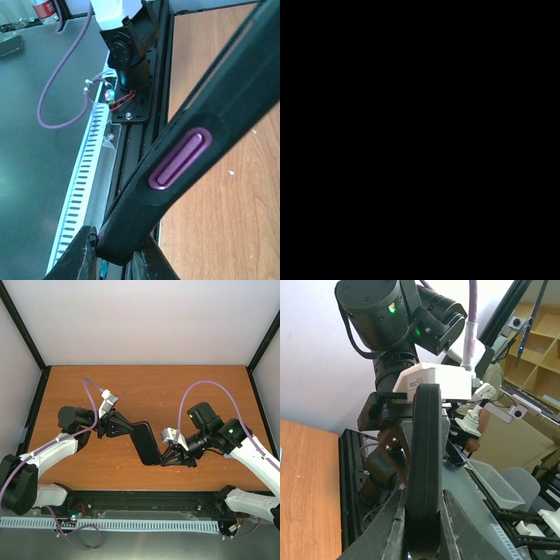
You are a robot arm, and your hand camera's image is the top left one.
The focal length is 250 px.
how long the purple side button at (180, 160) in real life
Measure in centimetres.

about 2.0 cm

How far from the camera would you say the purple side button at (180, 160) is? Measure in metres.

about 0.059 m

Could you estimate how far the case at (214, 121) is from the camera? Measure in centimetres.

about 5.3 cm

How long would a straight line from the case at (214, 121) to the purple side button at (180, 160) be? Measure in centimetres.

about 1.2 cm

